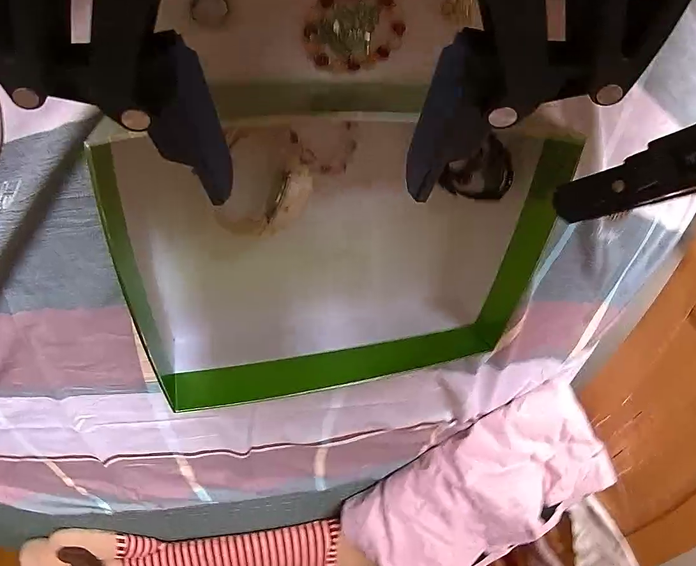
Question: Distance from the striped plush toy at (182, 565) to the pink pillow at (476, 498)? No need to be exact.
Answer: 67 centimeters.

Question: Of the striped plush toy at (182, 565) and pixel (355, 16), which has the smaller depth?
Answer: Pixel (355, 16).

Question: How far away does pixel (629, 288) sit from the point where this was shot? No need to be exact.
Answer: 50 centimeters.

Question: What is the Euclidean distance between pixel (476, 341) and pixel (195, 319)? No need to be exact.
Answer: 24 centimeters.

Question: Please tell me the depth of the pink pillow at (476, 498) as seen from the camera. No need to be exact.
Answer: 60 centimeters.

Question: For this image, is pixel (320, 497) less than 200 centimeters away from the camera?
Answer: Yes.

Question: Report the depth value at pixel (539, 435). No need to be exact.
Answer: 61 centimeters.

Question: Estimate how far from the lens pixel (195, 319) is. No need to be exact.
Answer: 30 centimeters.

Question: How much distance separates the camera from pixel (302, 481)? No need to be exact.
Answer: 61 centimeters.

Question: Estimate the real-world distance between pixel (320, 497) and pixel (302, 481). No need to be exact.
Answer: 15 centimeters.

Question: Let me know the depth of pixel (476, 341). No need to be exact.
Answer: 34 centimeters.

